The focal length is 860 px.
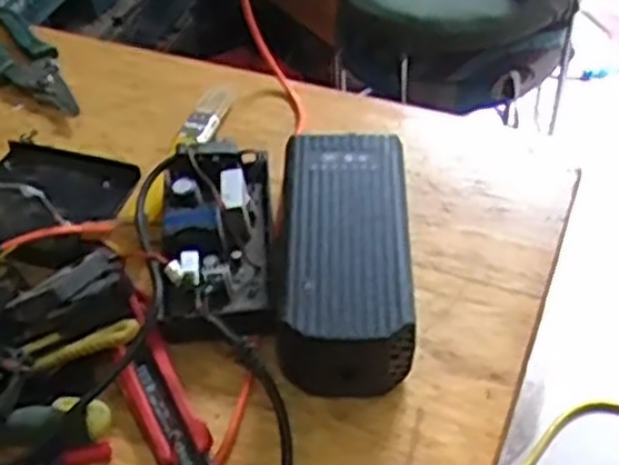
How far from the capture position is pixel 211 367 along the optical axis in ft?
1.638

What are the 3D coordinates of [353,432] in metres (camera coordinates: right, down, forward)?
(0.024, 0.108, 0.468)

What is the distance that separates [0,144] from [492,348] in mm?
386

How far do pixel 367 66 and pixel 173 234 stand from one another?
56.8 centimetres

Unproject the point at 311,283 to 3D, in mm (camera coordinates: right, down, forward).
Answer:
(1, 27, 463)

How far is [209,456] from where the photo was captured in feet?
1.509

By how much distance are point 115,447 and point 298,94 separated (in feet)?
0.989

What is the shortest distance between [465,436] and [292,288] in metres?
0.121

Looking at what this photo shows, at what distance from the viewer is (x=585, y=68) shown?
4.884 feet

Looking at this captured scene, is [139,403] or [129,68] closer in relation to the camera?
[139,403]

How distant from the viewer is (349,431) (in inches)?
18.42

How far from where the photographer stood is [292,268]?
471 mm

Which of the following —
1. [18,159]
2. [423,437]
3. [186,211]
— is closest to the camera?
[423,437]

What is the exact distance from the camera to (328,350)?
1.473 ft

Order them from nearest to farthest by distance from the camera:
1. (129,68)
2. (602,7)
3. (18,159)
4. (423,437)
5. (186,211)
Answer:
1. (423,437)
2. (186,211)
3. (18,159)
4. (129,68)
5. (602,7)

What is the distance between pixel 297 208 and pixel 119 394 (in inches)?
5.74

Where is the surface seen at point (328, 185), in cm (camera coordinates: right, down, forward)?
(1.1, -2.8, 51.0)

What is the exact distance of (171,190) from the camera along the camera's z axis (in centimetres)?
53.4

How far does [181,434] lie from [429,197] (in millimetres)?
232

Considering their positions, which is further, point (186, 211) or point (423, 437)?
point (186, 211)

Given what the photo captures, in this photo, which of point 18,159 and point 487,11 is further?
point 487,11

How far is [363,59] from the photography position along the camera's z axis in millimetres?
1013

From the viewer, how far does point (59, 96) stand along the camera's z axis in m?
0.650
